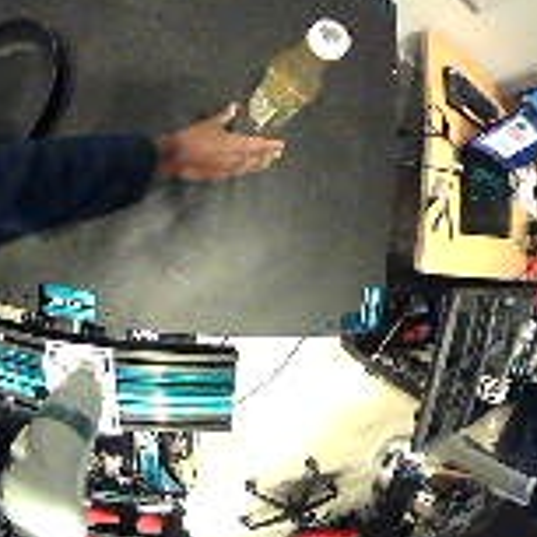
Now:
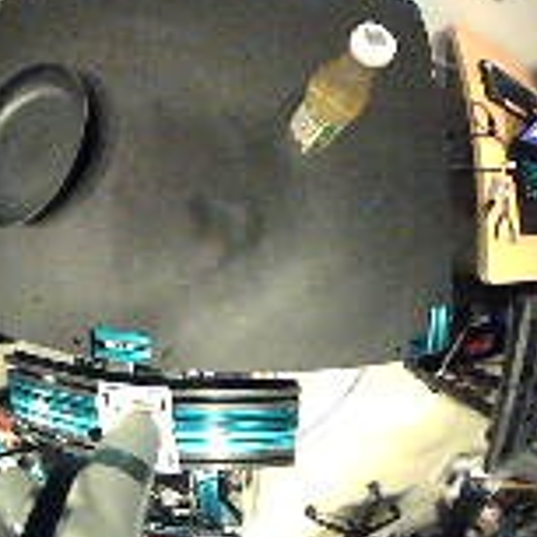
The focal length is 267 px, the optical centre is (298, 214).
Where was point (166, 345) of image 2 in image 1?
[112, 306]
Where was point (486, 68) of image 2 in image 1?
[449, 74]
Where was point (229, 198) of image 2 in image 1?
hidden
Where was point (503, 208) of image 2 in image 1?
[445, 206]
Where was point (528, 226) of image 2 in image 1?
[468, 226]
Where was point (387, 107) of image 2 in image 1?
[339, 98]
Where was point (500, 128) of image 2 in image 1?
[453, 131]
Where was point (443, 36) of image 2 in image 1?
[416, 37]
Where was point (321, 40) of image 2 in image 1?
[289, 24]
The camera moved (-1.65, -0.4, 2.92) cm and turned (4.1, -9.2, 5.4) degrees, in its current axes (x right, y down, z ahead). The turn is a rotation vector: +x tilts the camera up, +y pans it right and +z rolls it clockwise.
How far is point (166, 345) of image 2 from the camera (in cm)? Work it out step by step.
Match in image 1: (112, 306)
Lens distortion: too large to triangulate
Depth by eye: about 31.9 cm
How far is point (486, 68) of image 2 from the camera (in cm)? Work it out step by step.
Match in image 1: (449, 74)
Lens distortion: too large to triangulate
Depth by eye: about 58.3 cm
